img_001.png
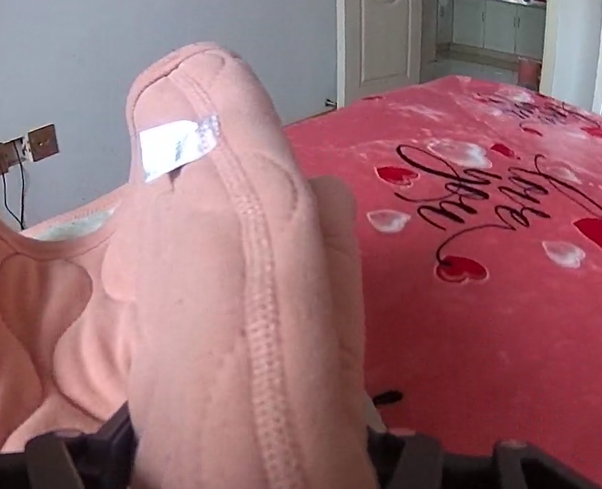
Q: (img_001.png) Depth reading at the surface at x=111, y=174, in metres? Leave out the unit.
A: 1.41
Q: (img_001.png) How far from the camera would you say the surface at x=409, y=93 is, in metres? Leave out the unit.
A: 0.96
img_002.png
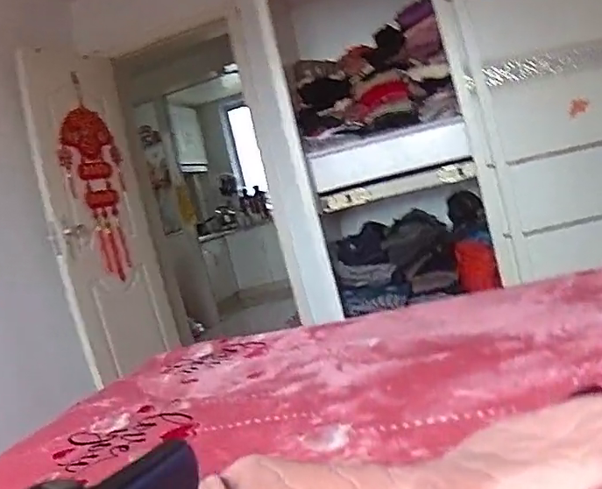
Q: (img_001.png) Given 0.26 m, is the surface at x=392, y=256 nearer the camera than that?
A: no
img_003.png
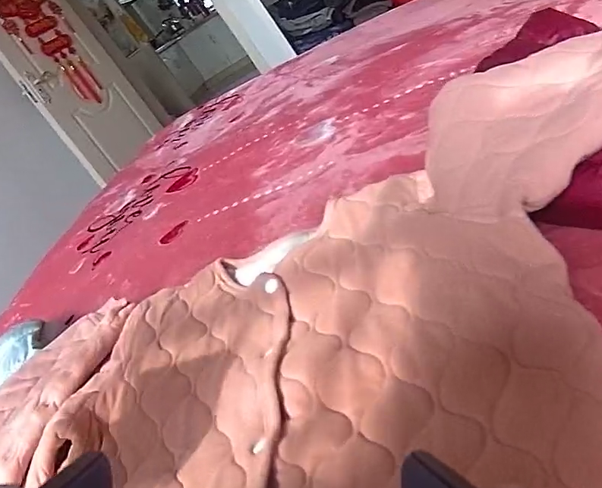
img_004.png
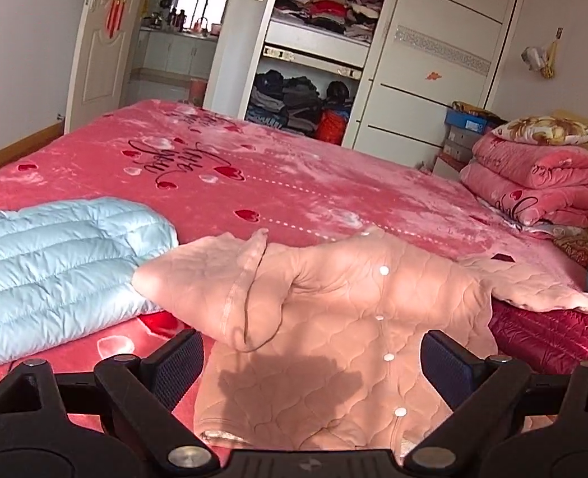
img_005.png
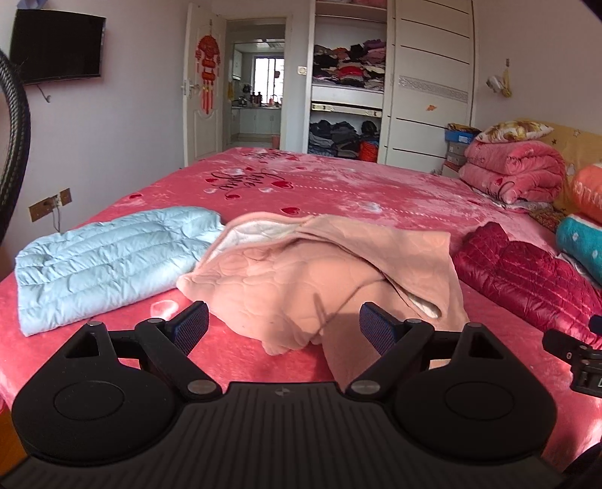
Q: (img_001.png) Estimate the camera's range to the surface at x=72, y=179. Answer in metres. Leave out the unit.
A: 1.31
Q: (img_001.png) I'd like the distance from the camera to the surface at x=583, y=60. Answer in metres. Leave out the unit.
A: 1.81
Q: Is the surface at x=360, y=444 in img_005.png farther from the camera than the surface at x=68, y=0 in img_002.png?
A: no
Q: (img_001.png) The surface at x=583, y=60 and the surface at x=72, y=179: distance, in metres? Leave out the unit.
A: 1.97
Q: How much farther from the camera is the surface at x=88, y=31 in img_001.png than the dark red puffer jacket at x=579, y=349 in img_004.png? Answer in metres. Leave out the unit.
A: 0.64
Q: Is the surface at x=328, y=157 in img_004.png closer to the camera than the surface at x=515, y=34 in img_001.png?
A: yes
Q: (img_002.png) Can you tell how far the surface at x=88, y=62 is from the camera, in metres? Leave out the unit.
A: 3.08
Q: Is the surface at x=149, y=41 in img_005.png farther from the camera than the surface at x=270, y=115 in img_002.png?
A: no
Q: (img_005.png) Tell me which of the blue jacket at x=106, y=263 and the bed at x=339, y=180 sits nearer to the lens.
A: blue jacket
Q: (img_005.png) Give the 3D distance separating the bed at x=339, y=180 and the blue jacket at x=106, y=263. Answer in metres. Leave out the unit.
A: 0.70
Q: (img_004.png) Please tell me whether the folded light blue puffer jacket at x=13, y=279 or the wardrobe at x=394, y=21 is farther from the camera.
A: wardrobe
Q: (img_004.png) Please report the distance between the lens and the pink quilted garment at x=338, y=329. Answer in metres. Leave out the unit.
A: 0.54
